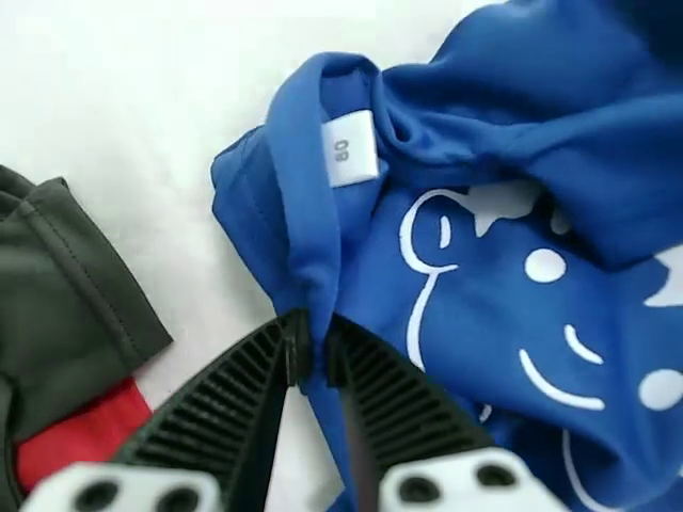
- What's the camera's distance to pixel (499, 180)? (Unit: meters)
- 0.149 m
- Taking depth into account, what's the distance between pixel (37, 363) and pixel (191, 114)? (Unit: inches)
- 4.2 in
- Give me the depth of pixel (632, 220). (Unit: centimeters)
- 13.7 cm
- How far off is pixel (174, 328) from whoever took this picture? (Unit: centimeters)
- 19.0 cm
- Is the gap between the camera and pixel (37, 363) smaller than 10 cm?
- nope
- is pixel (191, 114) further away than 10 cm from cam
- yep
